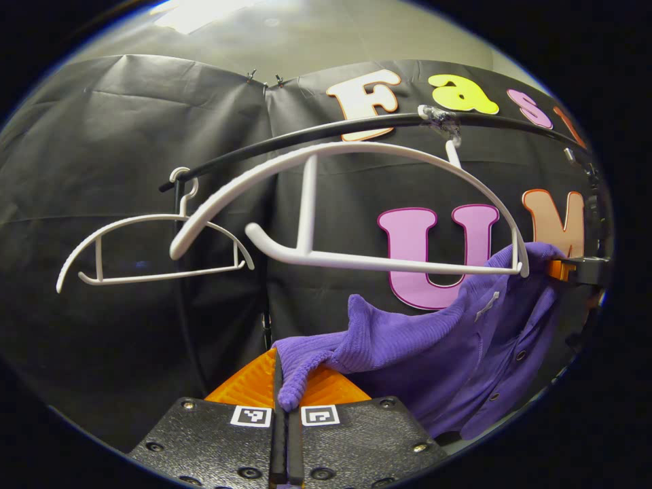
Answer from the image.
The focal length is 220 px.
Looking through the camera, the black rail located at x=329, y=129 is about 19.9 centimetres away.
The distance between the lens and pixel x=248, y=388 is 7.6 centimetres.
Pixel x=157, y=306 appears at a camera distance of 32.4 centimetres.
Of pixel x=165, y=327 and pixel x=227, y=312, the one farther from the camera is pixel x=227, y=312.
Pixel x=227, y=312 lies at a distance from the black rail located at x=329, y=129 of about 53.9 centimetres.
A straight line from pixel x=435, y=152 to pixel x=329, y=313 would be 57.3 centimetres long.
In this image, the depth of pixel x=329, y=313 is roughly 57.8 centimetres.
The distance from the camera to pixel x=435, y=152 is 47.5 centimetres.
